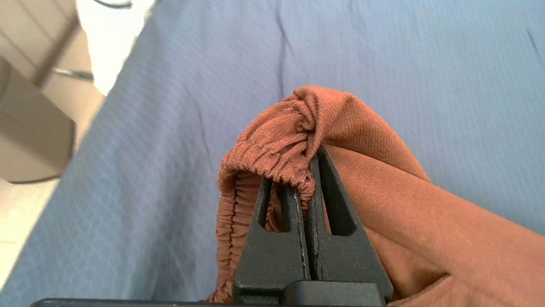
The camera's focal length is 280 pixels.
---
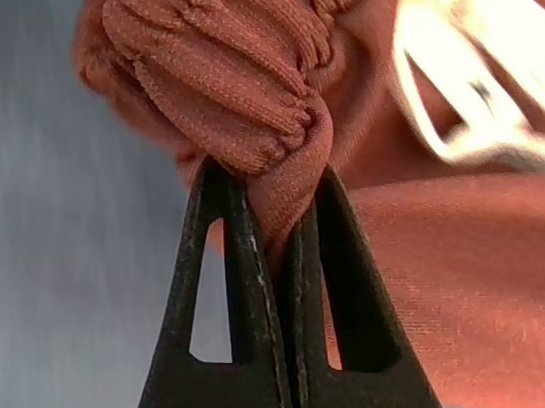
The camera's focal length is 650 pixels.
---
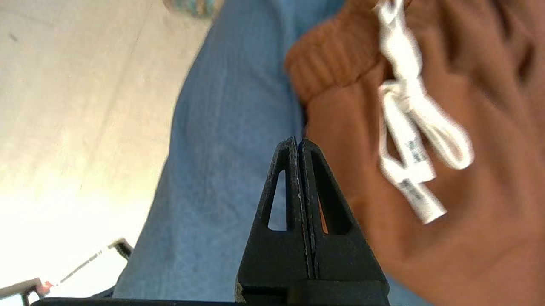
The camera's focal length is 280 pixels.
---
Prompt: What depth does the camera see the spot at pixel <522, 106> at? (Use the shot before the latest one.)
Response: about 15.9 centimetres

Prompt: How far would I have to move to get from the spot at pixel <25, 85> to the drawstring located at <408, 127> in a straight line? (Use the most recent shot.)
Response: about 102.2 centimetres

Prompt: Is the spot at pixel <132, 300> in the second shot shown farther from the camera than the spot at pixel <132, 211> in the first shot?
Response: no

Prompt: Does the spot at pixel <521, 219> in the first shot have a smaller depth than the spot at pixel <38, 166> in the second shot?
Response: no

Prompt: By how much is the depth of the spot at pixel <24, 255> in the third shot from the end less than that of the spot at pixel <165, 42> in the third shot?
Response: 68.1 centimetres

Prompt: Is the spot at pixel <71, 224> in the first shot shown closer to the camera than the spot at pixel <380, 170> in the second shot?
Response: no

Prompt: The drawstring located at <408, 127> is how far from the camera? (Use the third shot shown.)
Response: about 16.3 centimetres

